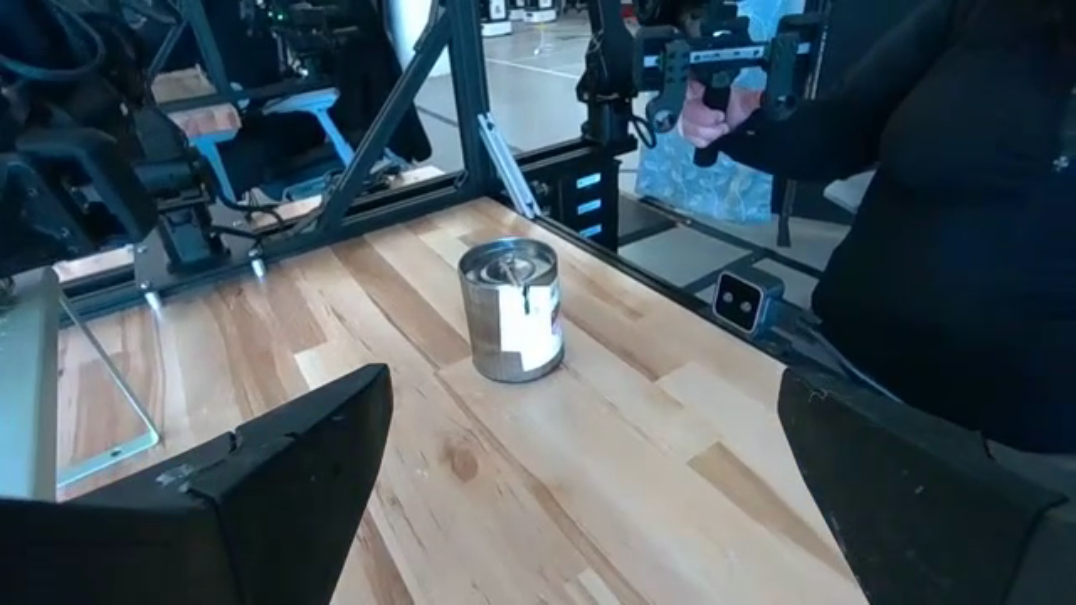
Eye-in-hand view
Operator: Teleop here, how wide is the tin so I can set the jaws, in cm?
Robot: about 7.1cm
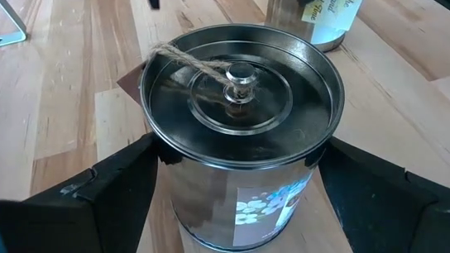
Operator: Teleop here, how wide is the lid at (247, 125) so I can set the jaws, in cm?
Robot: about 7.5cm
